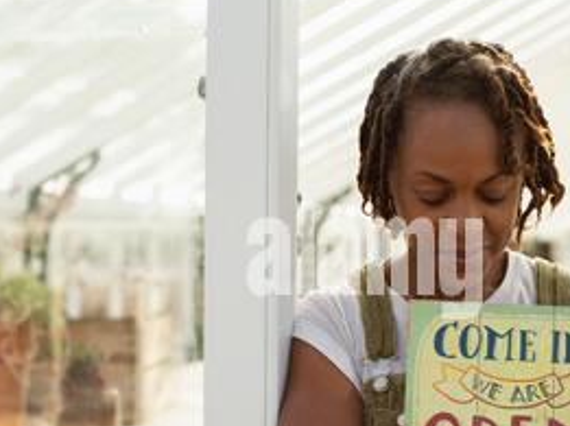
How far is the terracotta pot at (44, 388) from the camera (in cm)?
348.8
